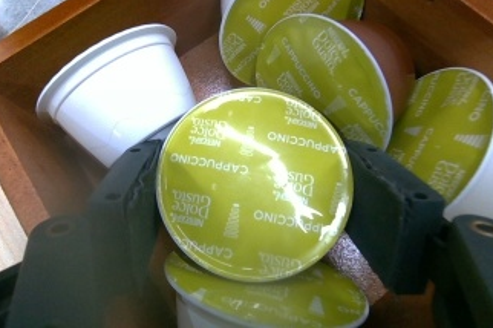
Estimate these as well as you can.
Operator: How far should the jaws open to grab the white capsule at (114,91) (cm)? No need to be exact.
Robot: 3 cm
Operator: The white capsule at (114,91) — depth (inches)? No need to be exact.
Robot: 4 in
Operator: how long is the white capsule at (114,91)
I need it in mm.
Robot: 42 mm
